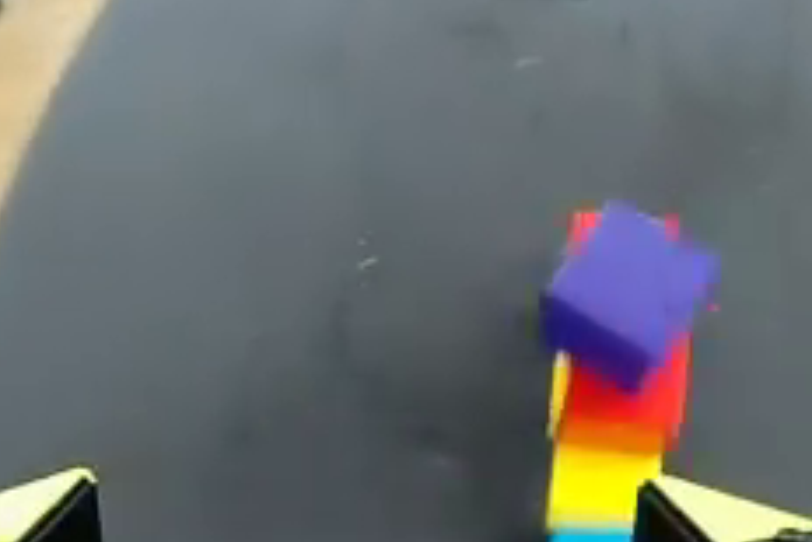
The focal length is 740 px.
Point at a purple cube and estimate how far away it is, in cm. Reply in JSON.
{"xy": [628, 288], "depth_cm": 15.6}
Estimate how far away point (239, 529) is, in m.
0.283
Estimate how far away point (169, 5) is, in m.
0.467
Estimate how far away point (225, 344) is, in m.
0.329
